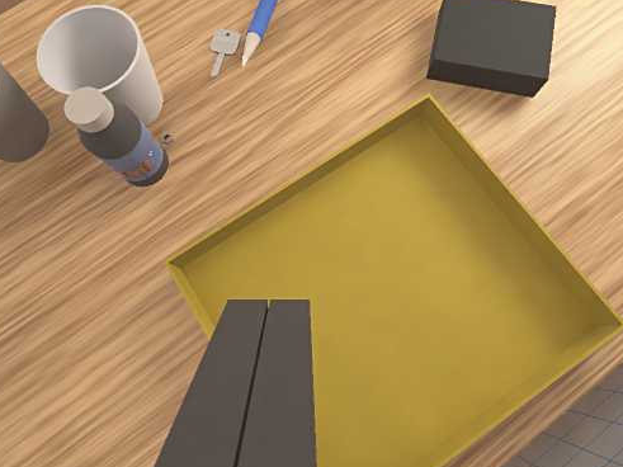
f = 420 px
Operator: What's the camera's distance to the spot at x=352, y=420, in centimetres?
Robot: About 34.0cm
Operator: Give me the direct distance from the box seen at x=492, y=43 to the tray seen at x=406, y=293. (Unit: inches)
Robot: About 9.6in
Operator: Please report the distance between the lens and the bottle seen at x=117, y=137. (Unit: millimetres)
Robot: About 323mm
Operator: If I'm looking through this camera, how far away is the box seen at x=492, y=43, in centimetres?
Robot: About 39.1cm
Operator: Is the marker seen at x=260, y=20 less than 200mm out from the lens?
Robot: Nope
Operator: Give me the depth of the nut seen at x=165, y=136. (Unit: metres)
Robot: About 0.408m
